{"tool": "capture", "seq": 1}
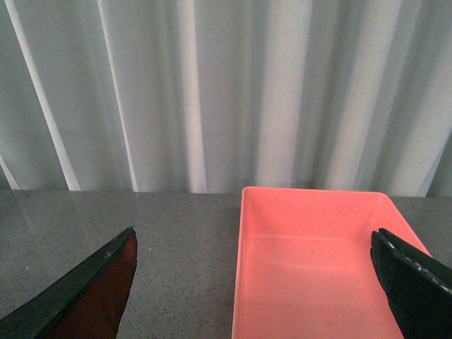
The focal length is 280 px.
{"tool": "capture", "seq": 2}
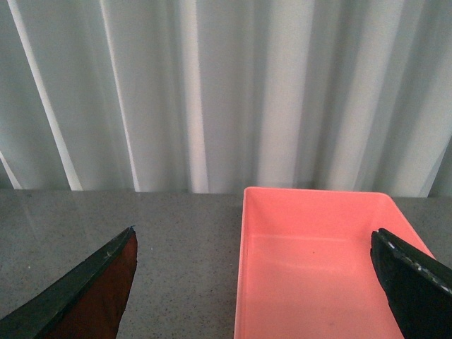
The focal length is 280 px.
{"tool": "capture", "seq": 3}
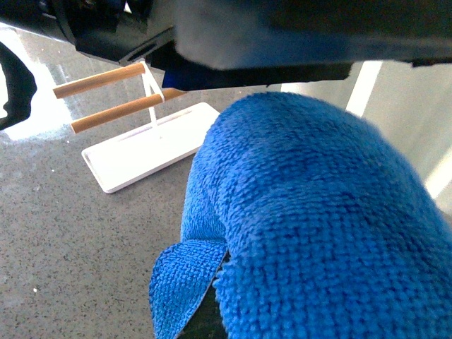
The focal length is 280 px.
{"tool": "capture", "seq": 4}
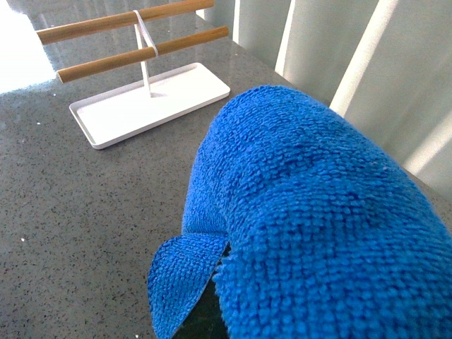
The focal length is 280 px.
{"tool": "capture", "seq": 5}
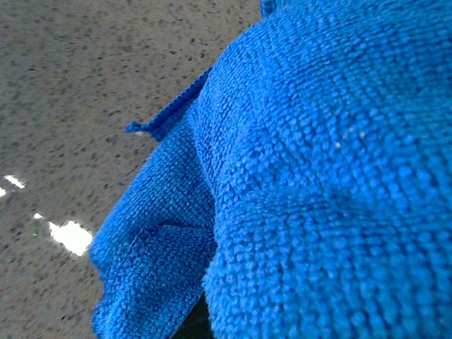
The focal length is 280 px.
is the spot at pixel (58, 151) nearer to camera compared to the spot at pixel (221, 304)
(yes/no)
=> no
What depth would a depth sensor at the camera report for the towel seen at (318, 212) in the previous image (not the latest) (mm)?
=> Estimated at 60 mm.
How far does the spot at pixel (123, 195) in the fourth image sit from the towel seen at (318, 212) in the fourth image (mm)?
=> Somewhere around 321 mm.
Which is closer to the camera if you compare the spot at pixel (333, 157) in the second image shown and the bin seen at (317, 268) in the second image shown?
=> the bin seen at (317, 268) in the second image shown
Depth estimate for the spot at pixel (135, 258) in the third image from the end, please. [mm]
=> 328 mm, roughly.
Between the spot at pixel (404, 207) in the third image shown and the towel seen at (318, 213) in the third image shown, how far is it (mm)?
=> Around 24 mm, point to point.
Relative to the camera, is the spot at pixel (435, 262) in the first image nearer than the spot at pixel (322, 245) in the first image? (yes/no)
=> yes
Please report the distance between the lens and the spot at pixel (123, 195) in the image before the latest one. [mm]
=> The camera is 346 mm from the spot at pixel (123, 195) in the image before the latest one.
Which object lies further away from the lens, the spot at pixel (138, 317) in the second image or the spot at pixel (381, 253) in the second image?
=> It's the spot at pixel (138, 317) in the second image.
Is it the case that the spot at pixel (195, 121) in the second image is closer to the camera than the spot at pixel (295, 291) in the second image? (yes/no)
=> no
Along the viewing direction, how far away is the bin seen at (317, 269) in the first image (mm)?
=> Approximately 465 mm.
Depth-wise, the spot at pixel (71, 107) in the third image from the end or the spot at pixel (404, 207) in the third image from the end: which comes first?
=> The spot at pixel (404, 207) in the third image from the end is nearer.
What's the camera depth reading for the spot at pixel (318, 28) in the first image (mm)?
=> 499 mm, roughly.
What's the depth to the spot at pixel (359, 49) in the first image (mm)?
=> The camera is 501 mm from the spot at pixel (359, 49) in the first image.
